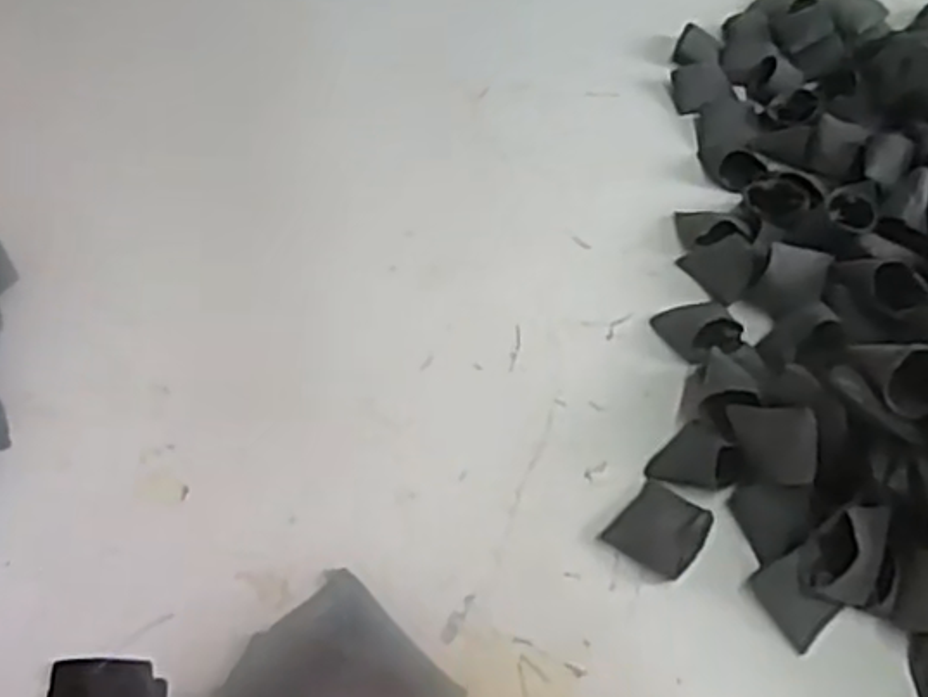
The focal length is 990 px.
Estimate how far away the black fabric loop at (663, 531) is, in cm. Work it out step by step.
Opposite edges: (623, 508), (696, 558)
Physical size ≈ 4.3 cm
Size in the image = √((696 − 623)² + (558 − 508)²) = 88 px
Depth = focal length × physical size ÷ size in the image = 990 × 4.3 ÷ 88 = 48.4 cm
